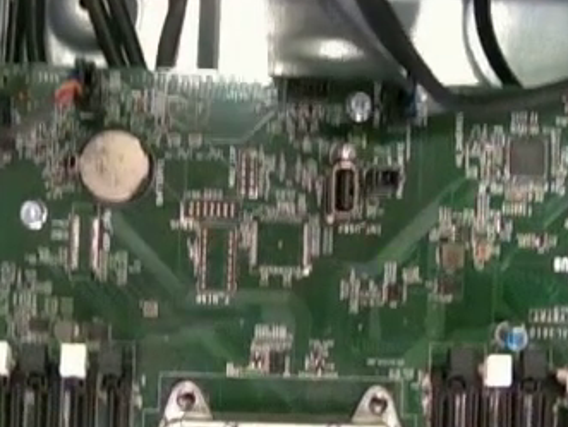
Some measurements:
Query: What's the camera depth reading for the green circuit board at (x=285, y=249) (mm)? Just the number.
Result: 201
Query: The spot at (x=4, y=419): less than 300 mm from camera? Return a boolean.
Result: True
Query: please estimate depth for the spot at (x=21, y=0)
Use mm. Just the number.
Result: 217
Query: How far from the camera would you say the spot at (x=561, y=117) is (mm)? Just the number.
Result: 211
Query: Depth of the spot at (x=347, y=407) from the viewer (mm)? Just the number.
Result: 197
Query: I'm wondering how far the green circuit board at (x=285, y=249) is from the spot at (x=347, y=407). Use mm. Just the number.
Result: 50
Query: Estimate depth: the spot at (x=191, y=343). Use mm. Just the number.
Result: 196
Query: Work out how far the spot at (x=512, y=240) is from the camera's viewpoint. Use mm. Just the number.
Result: 206
